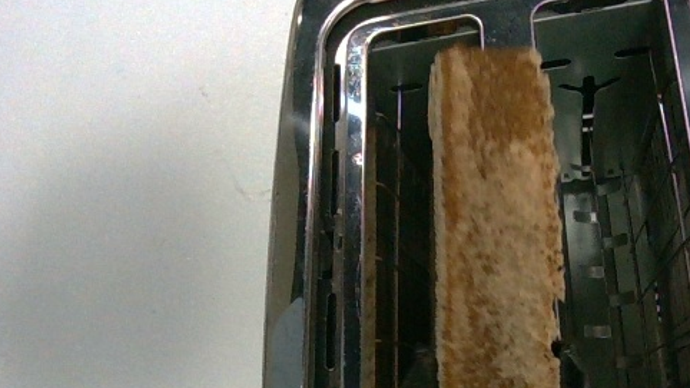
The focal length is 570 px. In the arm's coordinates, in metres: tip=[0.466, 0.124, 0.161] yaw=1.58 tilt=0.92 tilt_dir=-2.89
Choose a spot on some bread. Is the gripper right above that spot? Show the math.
Bread: at (491, 211)
Spot straight below the gripper: (451, 359)
Gap right in the picture: about 0.011 m
Gap up in the picture: about 0.018 m
Picture right, in the arm's axes = (cos(yaw), sin(yaw)) = (cos(1.58), sin(1.58)) = (-0.009, 1.000)
Picture up, in the arm's axes = (-sin(yaw), cos(yaw)) = (-1.000, -0.009)
Move = gap right * picture right + gap up * picture up = 0.011 * (-0.009, 1.000) + 0.018 * (-1.000, -0.009) = (-0.018, 0.011) m
Target = tip + move = (0.466, 0.124) + (-0.018, 0.011) = (0.448, 0.135) m
Distance to move = sqrt((-0.018)^2 + 0.011^2) = 0.021 m
Lined up (within 0.02 m)? 0.021 >= 0.02, so no
